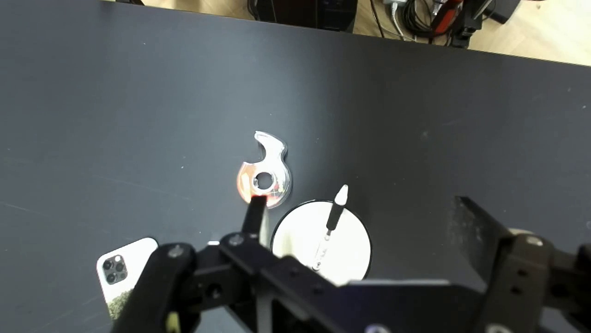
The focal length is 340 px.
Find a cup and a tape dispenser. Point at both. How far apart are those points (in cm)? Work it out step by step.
Cup: pixel (353, 243), depth ≈ 32.3 cm
Tape dispenser: pixel (272, 171), depth ≈ 41.1 cm
Gap across the image ≈ 10.7 cm
Depth gap = 41.1 − 32.3 = 8.8 cm
Total distance = √(gap across the image² + depth gap²) = √(10.7² + 8.8²) = 13.9 cm
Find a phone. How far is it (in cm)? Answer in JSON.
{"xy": [125, 270], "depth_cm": 40.6}
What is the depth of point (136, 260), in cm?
40.8
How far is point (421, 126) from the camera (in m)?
0.424
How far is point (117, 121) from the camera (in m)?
0.446
